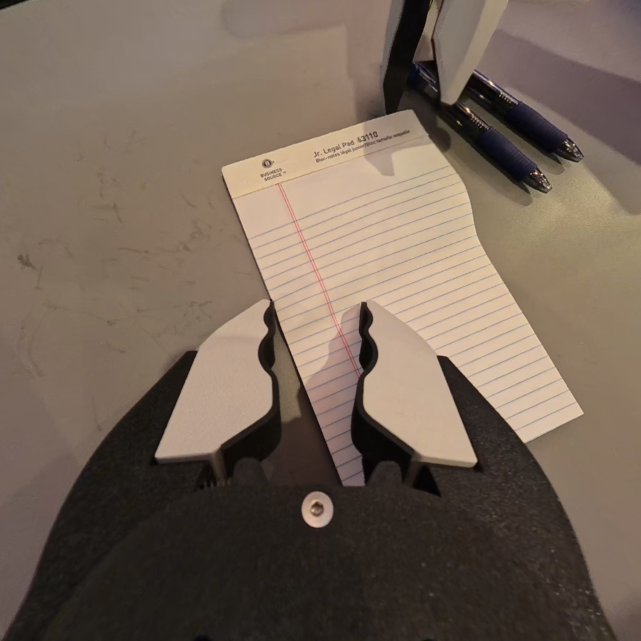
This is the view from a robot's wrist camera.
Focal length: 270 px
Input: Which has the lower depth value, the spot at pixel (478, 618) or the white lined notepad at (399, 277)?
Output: spot at pixel (478, 618)
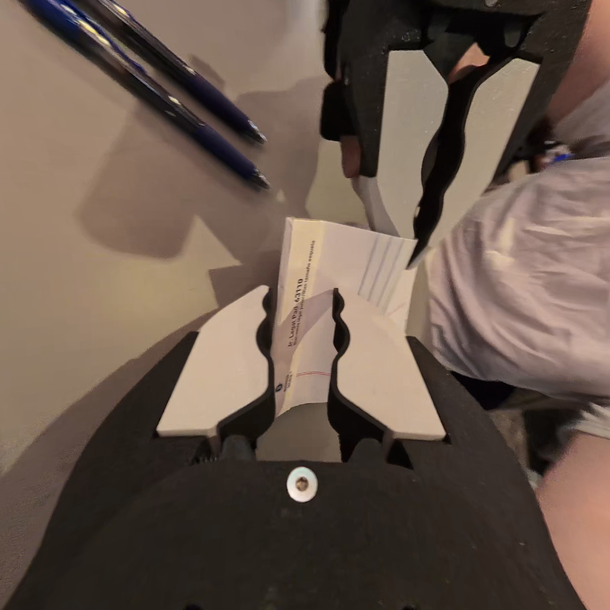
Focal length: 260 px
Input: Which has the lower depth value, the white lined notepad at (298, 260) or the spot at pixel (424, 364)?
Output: spot at pixel (424, 364)
